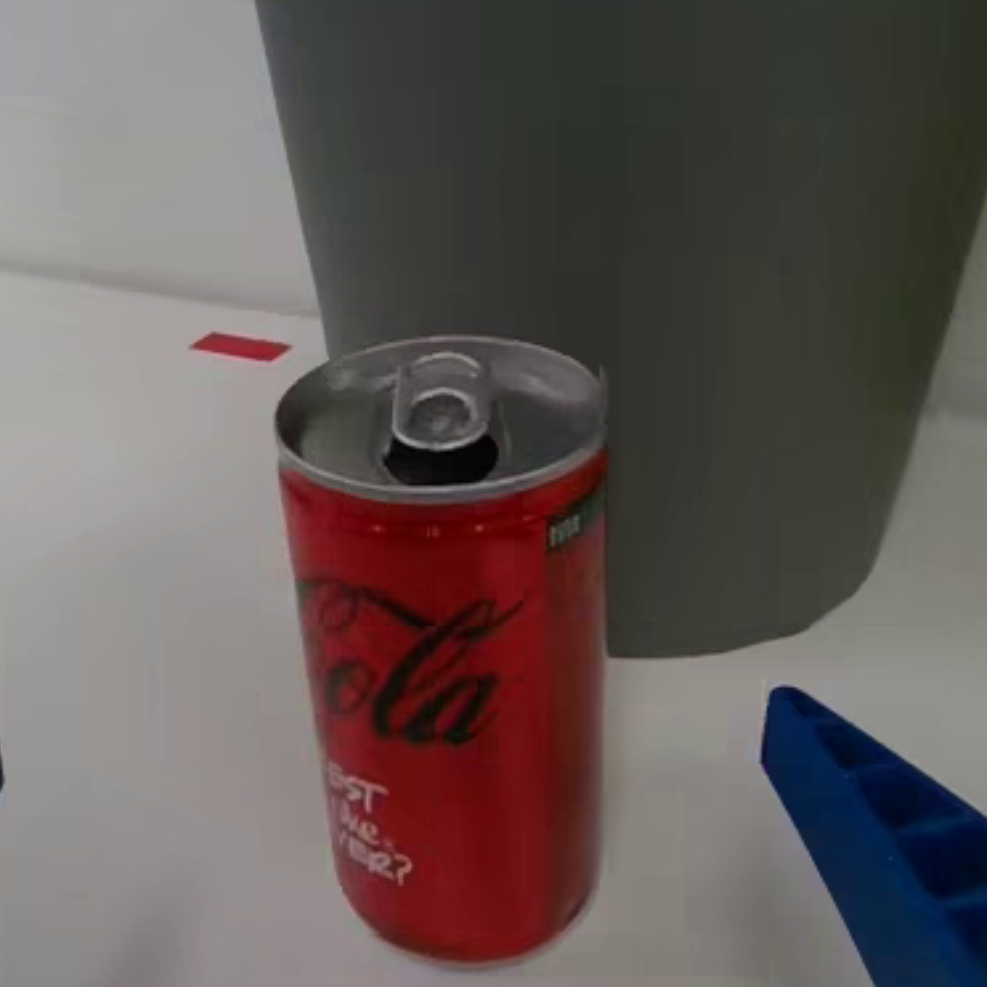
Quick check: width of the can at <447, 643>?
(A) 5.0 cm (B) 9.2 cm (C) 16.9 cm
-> A
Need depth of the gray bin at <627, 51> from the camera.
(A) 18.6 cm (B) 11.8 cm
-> A
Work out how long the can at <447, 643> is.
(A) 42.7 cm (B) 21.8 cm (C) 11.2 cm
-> C
